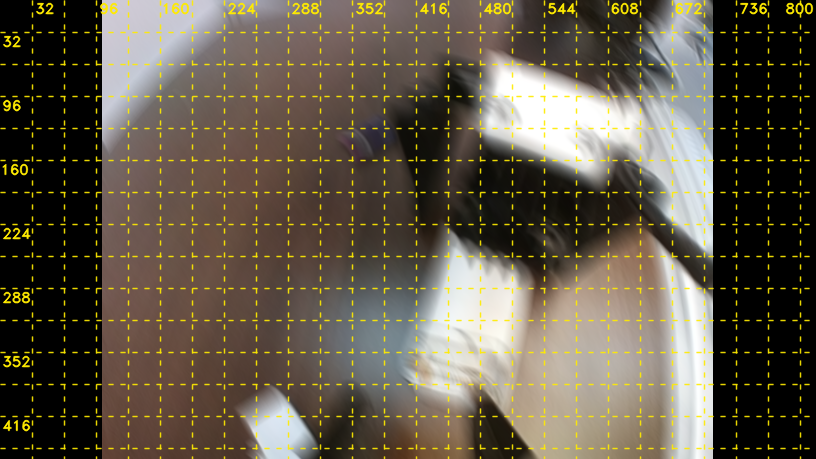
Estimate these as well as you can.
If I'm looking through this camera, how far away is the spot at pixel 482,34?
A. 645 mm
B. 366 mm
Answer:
B. 366 mm
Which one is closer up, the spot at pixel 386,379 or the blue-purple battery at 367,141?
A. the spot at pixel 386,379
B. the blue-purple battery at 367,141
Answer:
A. the spot at pixel 386,379
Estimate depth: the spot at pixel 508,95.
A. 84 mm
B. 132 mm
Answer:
A. 84 mm
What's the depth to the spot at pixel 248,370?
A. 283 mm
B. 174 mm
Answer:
B. 174 mm
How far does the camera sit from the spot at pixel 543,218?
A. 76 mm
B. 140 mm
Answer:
A. 76 mm
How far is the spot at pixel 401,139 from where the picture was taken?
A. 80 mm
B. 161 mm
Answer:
B. 161 mm
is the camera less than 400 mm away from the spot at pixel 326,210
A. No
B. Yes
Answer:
B. Yes
